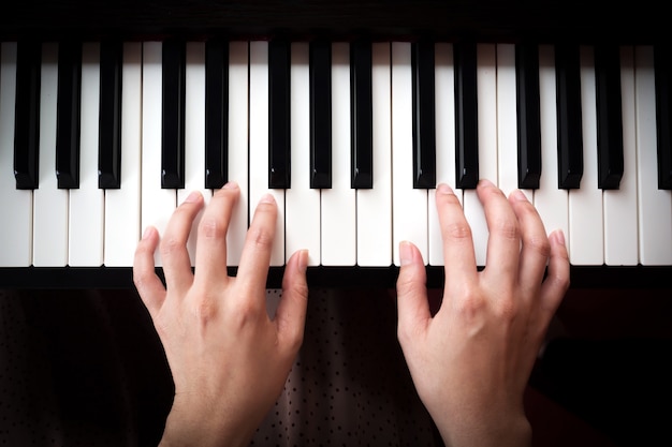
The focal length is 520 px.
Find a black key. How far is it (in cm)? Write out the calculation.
Location: (173, 116)
Edges: (172, 189), (174, 41)
Span in pixels = √((174 − 172)² + (189 − 41)²) = 148 px
Real span ≈ 9.6 cm
Distance = focal length × real span ÷ span in pixels = 520 × 9.6 ÷ 148 = 33.7 cm
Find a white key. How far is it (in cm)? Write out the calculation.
Location: (262, 147)
Edges: (253, 42), (275, 265)
Span in pixels = √((275 − 253)² + (265 − 42)²) = 224 px
Real span ≈ 14.7 cm
Distance = focal length × real span ÷ span in pixels = 520 × 14.7 ÷ 224 = 34.1 cm
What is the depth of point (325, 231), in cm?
33.7
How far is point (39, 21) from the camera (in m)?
0.325
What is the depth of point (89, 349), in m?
0.390
